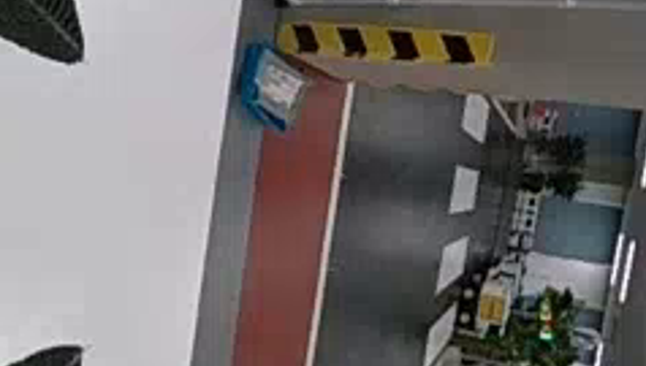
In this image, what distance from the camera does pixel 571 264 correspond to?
13.899 metres

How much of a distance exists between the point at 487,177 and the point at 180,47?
961.6 cm

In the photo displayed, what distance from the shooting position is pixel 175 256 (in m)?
0.458

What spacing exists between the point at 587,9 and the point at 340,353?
102.50 inches

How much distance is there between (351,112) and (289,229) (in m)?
0.869

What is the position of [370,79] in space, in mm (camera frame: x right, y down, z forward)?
(224, -488, 2819)

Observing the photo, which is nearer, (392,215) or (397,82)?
(397,82)

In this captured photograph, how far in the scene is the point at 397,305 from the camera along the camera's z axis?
5.119 meters

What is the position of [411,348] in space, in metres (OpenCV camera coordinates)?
(0.896, 1.693, 5.958)

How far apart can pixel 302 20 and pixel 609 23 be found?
1034 millimetres

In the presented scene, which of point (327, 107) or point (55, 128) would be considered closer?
point (55, 128)

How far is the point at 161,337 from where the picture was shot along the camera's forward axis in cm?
45.9

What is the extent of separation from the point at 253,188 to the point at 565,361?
8.309m

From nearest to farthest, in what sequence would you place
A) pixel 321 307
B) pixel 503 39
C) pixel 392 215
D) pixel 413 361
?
pixel 503 39 < pixel 321 307 < pixel 392 215 < pixel 413 361

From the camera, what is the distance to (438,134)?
5.534 m

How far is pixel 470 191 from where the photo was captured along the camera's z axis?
815.7cm

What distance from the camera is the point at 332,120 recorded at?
9.819 ft

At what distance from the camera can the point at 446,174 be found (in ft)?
20.575

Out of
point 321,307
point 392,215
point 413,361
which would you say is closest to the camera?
point 321,307

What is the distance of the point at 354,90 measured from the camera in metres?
3.247

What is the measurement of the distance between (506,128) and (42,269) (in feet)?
37.533

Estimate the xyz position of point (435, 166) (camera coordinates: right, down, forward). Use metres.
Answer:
(1.078, -0.153, 5.689)
